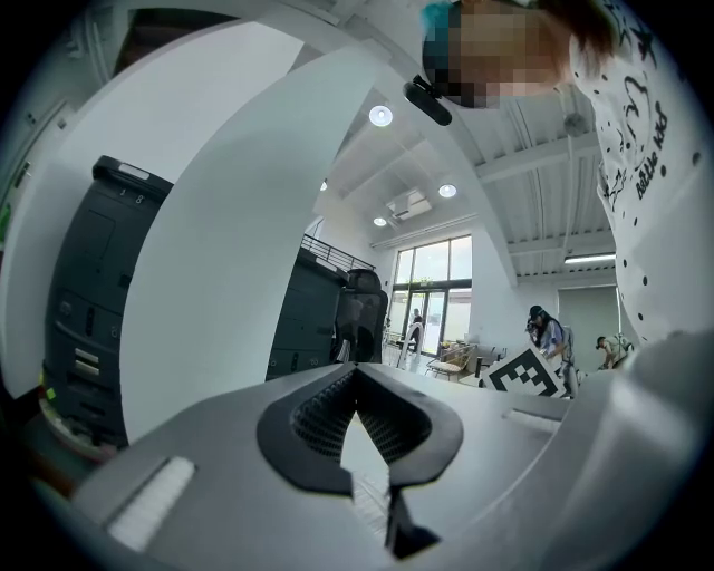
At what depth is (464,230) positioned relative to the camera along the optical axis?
15.878 feet

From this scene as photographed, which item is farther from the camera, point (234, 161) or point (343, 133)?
point (343, 133)

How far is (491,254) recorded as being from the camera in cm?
405.0

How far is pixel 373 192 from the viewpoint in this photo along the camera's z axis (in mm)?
5677

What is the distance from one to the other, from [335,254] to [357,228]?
1616 millimetres

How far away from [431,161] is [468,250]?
2964 millimetres

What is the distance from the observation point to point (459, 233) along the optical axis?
499.3cm

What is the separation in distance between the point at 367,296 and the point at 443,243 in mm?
5633

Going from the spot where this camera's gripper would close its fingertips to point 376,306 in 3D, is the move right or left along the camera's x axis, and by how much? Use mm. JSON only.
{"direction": "right", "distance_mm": 122}

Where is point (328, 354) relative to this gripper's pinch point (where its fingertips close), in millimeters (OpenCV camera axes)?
(-155, 339, 730)

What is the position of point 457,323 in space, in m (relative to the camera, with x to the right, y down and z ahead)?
(3.089, 1.333, 4.566)

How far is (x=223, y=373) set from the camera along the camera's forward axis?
0.551ft

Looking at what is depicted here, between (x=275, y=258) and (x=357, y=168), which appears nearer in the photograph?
(x=275, y=258)

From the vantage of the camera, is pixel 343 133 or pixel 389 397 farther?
pixel 343 133

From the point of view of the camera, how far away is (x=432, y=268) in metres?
5.758

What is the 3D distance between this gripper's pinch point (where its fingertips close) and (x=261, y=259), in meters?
0.188

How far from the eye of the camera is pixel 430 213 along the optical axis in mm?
5523

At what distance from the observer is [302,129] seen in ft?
0.801

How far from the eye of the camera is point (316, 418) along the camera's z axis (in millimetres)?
64

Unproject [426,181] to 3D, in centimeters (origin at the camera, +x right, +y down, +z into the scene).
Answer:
(218.9, -308.5, 455.7)

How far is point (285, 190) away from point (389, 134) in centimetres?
502.3

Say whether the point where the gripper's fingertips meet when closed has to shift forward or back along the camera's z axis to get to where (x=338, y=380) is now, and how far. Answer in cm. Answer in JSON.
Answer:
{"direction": "back", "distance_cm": 2.8}

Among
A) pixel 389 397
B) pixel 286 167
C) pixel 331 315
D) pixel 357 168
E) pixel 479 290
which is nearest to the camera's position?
pixel 389 397

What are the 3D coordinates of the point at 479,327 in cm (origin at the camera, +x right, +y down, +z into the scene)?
(334.8, 128.7, 389.6)

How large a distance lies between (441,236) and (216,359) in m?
6.434

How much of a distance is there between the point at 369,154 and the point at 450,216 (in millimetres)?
3165

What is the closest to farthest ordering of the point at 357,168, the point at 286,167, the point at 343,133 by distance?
1. the point at 286,167
2. the point at 343,133
3. the point at 357,168
